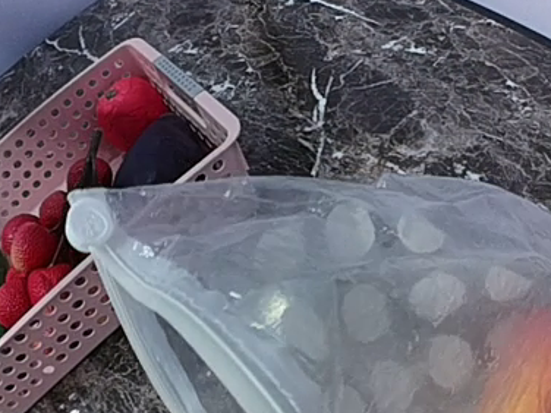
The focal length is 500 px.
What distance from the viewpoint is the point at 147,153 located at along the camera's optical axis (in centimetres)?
35.7

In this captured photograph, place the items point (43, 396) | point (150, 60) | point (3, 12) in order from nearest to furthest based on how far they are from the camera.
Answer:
point (43, 396), point (150, 60), point (3, 12)

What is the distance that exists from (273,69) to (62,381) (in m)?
0.34

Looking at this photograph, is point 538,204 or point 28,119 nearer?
point 538,204

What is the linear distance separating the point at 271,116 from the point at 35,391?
304 millimetres

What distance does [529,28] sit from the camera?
44.3 centimetres

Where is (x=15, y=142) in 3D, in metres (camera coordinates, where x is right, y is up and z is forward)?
(-0.245, 0.063, 0.430)

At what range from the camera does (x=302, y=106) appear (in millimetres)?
442

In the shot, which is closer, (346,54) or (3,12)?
(346,54)

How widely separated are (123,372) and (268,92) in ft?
0.91

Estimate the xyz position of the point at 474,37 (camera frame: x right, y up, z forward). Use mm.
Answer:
(184, 165, 435)

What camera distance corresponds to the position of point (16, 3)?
67.8cm

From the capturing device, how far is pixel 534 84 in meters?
0.38

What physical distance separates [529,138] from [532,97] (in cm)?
4.8

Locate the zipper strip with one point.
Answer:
(205,333)

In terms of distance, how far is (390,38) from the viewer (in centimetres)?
46.5

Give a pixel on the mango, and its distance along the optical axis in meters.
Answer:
(526, 402), 0.214 meters

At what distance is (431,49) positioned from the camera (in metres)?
0.44

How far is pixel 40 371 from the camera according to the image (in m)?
0.33
